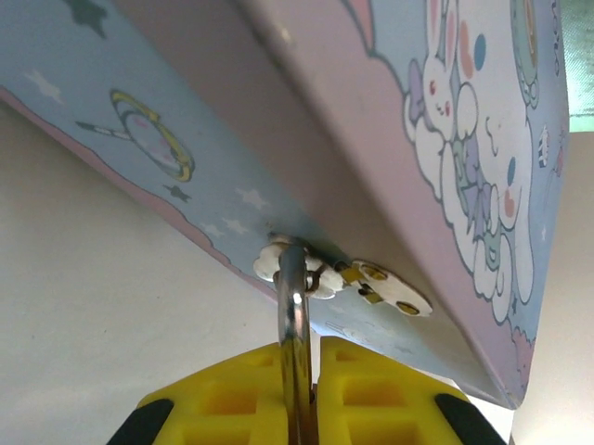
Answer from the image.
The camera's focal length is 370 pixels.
Prompt: What depth would a depth sensor at the camera report for the spot at 81,256, in centimetres? Reply in plain English.
Response: About 9.7 cm from the camera.

Prompt: Is the camera more than 28 cm away from the spot at 143,295?
Response: no

Prompt: What's the distance to the spot at 180,359 from the camera position, in centimetres? Reply in plain English.
Response: The camera is 12.2 cm from the spot at 180,359.

Prompt: I'm trying to tell which is farther from the camera, the spot at 125,340 or the spot at 536,369. Reply in plain English.
Response: Farther: the spot at 536,369

Prompt: The spot at 164,258 — depth, in centimetres? Reply in plain English.
Response: Around 11.4 cm.

Prompt: What is the distance between the camera and the spot at 221,368, in centimetres? Reply in plain English.
Response: The camera is 7.4 cm from the spot at 221,368.

Prompt: Distance from the spot at 164,258 to the spot at 180,359, in centimetres? Reply in plain English.
Response: My estimate is 3.6 cm.

